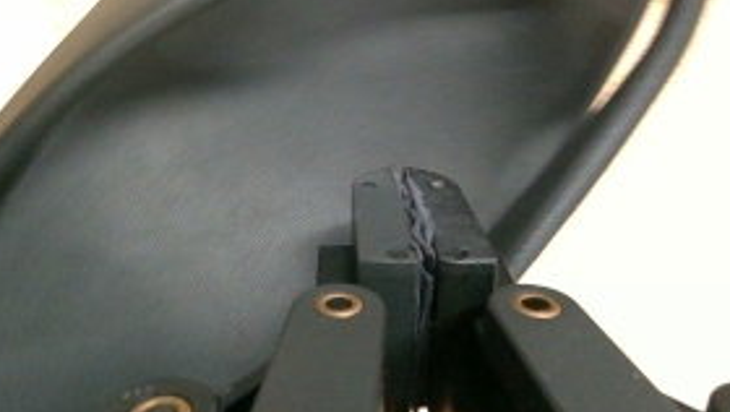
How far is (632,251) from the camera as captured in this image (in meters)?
0.171

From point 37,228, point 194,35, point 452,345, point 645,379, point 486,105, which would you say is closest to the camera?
point 645,379

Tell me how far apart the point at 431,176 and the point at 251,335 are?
2.10 inches

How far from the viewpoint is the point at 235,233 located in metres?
0.131

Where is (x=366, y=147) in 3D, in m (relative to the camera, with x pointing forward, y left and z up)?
(0.151, 0.000, 0.016)

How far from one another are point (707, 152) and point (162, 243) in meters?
0.175

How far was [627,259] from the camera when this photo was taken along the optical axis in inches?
6.67

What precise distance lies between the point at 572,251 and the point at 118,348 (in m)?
0.122

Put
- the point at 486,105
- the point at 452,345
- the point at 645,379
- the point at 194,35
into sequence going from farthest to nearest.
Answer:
1. the point at 486,105
2. the point at 194,35
3. the point at 452,345
4. the point at 645,379

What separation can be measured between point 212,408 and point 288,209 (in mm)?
80

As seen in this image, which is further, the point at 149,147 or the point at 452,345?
the point at 149,147

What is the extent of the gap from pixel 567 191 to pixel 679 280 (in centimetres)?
4.8

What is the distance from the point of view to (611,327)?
0.162m

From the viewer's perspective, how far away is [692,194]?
7.27 inches

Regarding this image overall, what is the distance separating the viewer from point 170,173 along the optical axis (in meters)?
0.130

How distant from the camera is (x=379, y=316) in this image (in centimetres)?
7.3

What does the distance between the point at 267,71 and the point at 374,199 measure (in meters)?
0.063

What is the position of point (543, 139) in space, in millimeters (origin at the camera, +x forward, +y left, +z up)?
(169, -52, 20)

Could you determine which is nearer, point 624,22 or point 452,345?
point 452,345

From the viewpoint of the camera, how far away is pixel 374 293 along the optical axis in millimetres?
78

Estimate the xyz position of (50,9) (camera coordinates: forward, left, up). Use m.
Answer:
(0.133, 0.076, 0.047)

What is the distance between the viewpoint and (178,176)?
0.130 m

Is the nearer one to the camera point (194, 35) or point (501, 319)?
point (501, 319)
